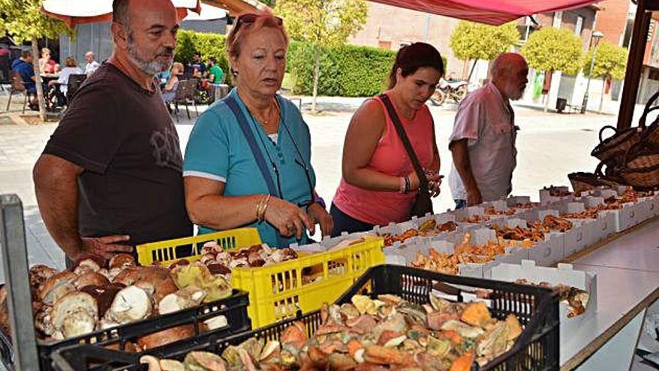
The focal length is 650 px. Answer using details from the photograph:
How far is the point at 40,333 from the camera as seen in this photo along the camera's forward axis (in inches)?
45.5

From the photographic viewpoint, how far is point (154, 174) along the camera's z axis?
243 centimetres

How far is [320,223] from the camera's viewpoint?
7.92ft

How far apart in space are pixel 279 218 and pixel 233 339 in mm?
906

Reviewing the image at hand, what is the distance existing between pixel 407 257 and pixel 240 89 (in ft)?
2.77

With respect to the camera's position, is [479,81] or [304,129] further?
[479,81]

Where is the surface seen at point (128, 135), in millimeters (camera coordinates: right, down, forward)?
(-729, -181, 2351)

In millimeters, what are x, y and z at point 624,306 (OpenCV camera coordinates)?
(883, 360, 1938)

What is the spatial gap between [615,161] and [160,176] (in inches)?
116

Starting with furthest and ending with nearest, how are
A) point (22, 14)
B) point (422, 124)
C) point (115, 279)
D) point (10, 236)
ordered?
point (22, 14) → point (422, 124) → point (115, 279) → point (10, 236)

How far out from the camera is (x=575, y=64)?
25575mm

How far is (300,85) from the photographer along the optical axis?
76.2 ft

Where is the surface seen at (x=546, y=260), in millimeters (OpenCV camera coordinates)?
(803, 277, 2403)

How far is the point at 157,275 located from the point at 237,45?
114 centimetres

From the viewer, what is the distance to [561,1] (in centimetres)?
525

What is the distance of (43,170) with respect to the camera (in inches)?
86.9

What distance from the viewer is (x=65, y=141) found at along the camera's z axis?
2.21 metres

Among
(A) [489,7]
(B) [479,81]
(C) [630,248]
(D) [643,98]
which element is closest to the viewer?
(C) [630,248]

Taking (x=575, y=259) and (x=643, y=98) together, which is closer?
(x=575, y=259)

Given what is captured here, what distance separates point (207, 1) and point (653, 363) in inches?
241

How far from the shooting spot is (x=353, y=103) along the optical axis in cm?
2280

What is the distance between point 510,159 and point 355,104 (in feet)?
59.2
